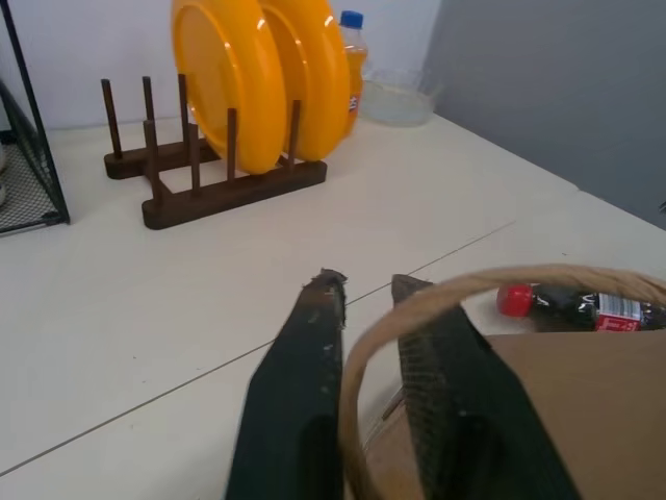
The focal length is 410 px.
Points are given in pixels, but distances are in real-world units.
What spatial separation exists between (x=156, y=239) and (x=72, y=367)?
12.8 centimetres

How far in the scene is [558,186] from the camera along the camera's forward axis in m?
0.56

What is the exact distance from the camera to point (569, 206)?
513mm

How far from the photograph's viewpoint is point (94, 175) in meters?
0.40

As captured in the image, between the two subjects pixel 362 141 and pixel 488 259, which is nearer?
pixel 488 259

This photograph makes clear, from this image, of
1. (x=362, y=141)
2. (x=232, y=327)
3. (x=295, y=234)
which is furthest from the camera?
(x=362, y=141)

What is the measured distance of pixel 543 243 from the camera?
438 mm

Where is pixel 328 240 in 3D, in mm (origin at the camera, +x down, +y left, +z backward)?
(-12, 4, -382)

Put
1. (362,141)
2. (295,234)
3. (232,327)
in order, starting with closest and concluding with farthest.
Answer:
(232,327), (295,234), (362,141)

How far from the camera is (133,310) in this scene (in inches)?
11.23

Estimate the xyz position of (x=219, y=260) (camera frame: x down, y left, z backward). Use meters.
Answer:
(0.006, 0.093, -0.338)

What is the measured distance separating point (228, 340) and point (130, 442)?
0.273ft

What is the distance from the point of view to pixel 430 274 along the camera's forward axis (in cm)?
36.8

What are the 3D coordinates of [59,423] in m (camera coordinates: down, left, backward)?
(0.093, 0.148, -0.221)

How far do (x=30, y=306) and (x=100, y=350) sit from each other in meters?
0.07

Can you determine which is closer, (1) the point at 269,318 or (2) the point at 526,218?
(1) the point at 269,318

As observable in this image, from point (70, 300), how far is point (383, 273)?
24.0cm

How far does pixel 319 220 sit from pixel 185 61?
0.19m

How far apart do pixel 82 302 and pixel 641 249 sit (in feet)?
1.82

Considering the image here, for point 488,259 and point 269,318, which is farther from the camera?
point 488,259

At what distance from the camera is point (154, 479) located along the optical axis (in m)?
0.21

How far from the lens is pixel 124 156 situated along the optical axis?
0.40 m

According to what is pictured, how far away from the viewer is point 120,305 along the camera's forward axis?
28.7 centimetres
